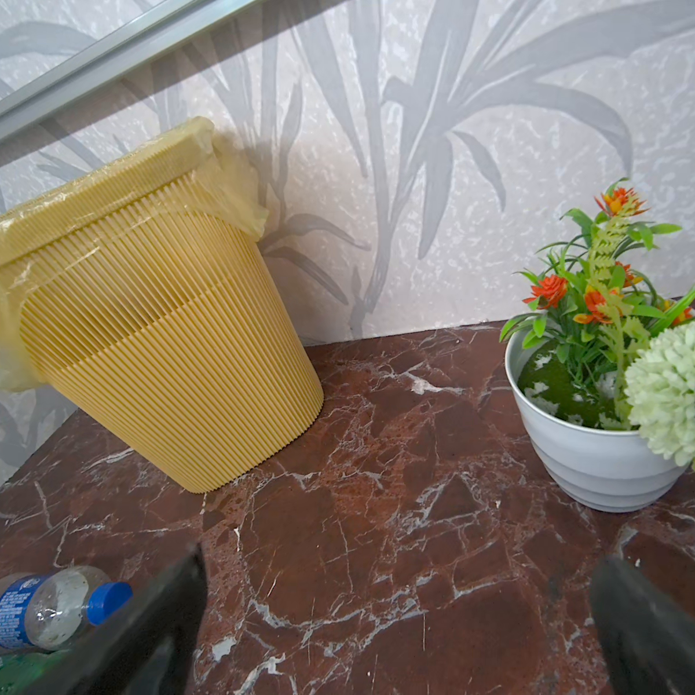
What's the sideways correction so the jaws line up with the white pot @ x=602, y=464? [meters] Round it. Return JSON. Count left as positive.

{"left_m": -0.13}

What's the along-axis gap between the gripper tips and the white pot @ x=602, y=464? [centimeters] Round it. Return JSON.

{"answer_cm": 12}

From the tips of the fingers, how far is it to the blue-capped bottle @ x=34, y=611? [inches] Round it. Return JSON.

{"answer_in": 17}

